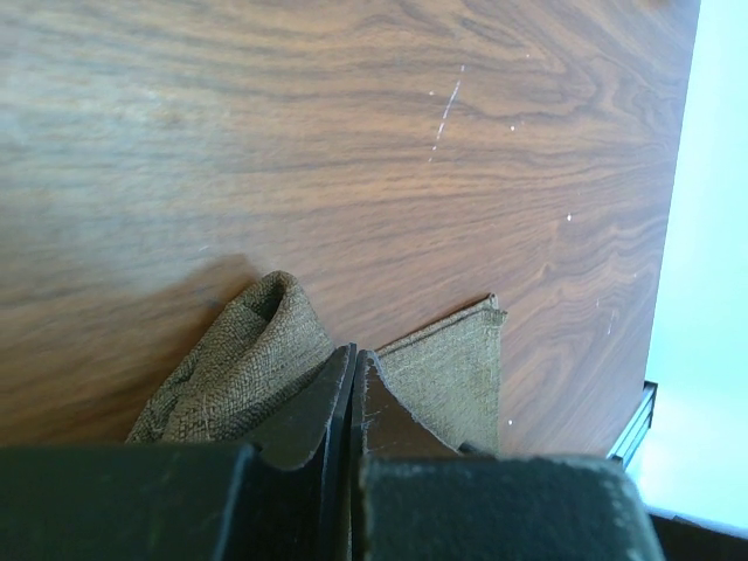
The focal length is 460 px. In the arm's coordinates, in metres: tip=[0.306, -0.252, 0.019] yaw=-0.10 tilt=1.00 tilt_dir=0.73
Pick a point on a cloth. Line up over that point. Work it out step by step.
Cloth: at (265, 347)
Where the gripper would land: (333, 351)
Gap right in the image: about -0.038 m
Gap up in the image: about 0.014 m
Image right, in the arm's axes = (cos(yaw), sin(yaw)) = (cos(-0.10), sin(-0.10)) = (0.995, -0.100)
Image up, in the arm's axes = (-sin(yaw), cos(yaw)) = (0.100, 0.995)
Move = gap right * image right + gap up * image up = -0.038 * (0.995, -0.100) + 0.014 * (0.100, 0.995) = (-0.036, 0.018) m
Goal = tip + move = (0.306, -0.252) + (-0.036, 0.018) = (0.270, -0.234) m
Length of the move = sqrt((-0.036)^2 + 0.018^2) = 0.040 m
Lined up to begin with (within 0.02 m)? 0.040 >= 0.02, so no
